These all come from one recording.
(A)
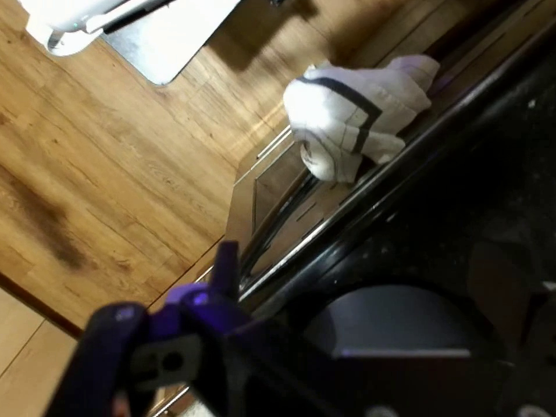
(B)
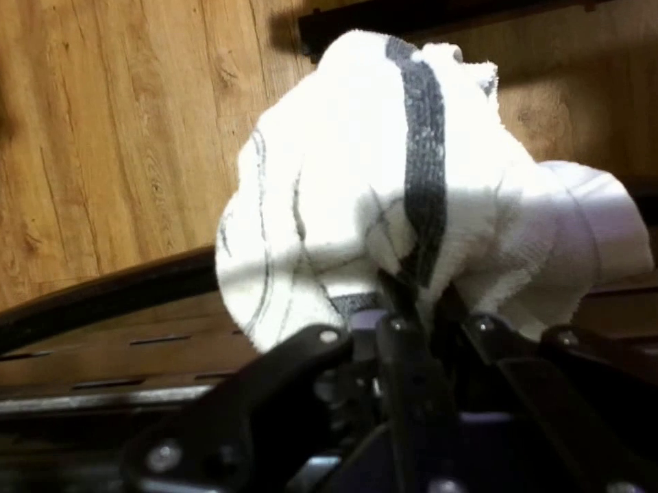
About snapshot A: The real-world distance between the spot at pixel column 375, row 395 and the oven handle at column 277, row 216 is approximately 469 millimetres.
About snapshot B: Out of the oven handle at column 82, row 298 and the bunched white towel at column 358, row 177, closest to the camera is the bunched white towel.
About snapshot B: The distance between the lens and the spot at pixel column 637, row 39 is 944 millimetres.
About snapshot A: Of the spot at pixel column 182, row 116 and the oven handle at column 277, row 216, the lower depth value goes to the oven handle at column 277, row 216.
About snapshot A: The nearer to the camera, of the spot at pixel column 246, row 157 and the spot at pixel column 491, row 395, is the spot at pixel column 491, row 395.
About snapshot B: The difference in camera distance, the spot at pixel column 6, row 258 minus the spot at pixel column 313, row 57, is 217 millimetres.
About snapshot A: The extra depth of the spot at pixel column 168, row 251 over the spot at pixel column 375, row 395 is 1420 millimetres.
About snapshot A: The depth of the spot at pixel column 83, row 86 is 1283 millimetres.
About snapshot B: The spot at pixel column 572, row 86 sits 974 millimetres from the camera.
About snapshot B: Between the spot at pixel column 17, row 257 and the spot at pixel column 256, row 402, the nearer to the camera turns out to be the spot at pixel column 256, row 402.
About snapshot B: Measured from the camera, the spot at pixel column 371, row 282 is 155 millimetres away.
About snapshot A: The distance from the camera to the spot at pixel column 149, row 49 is 523 millimetres.
